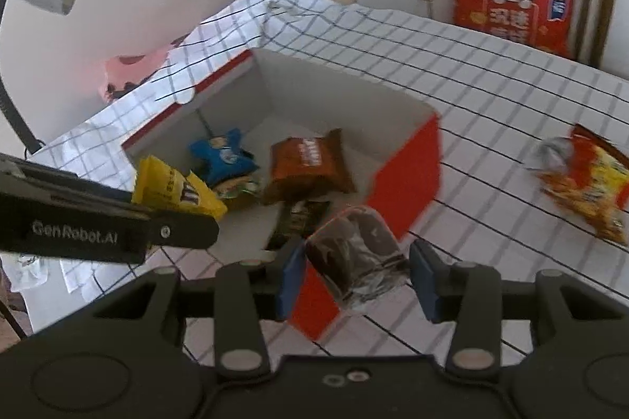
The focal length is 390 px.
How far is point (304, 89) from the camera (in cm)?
46.2
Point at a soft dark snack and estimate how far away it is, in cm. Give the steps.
Location: (360, 258)
Edge pixels: (324, 279), (392, 233)
Span in pixels = √((392 - 324)² + (279 - 233)²) = 82 px
Real span ≈ 2.9 cm
Distance from the camera = focal length · real span / span in pixels = 390 · 2.9 / 82 = 13.8 cm
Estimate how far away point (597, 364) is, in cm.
4.9
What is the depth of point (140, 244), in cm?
13.5
